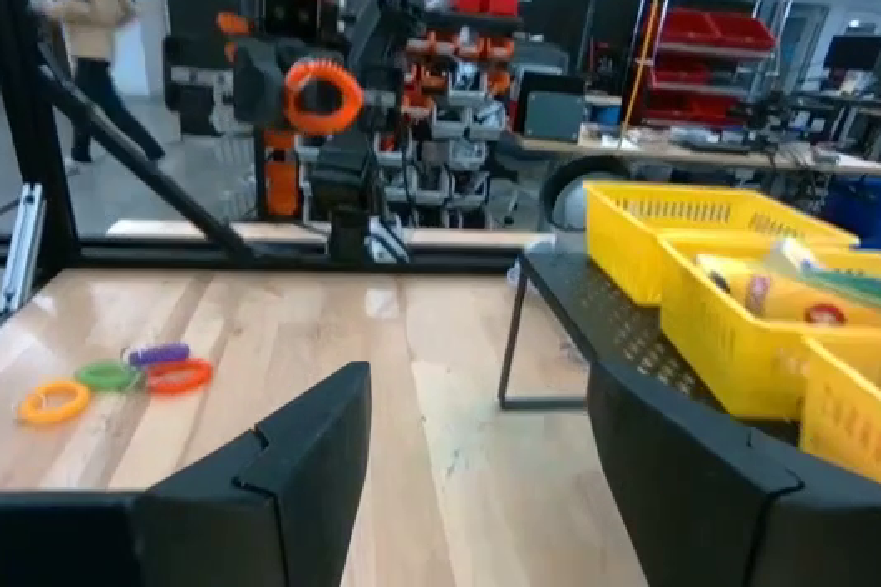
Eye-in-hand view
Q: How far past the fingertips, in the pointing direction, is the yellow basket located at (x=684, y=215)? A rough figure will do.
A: The yellow basket located at (x=684, y=215): 33 centimeters.
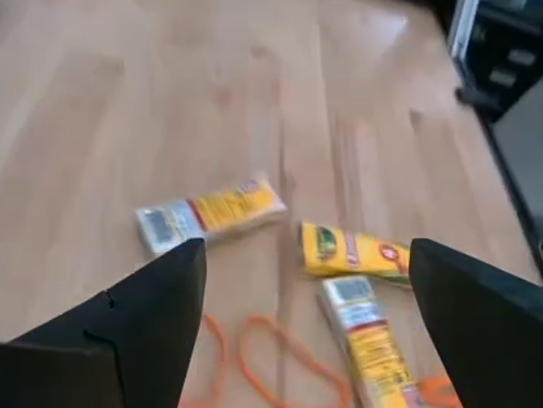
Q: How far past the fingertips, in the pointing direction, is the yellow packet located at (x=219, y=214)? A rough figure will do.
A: The yellow packet located at (x=219, y=214): 15 centimeters.
